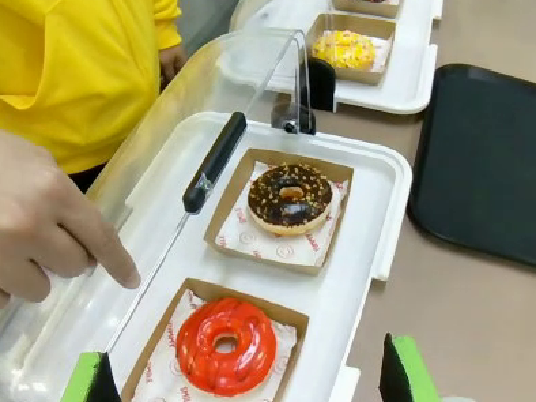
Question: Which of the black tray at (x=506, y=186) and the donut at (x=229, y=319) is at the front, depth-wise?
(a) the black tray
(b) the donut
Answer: b

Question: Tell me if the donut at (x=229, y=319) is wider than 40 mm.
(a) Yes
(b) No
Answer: a

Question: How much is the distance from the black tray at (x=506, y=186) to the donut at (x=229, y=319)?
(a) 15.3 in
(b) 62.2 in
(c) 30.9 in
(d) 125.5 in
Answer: a

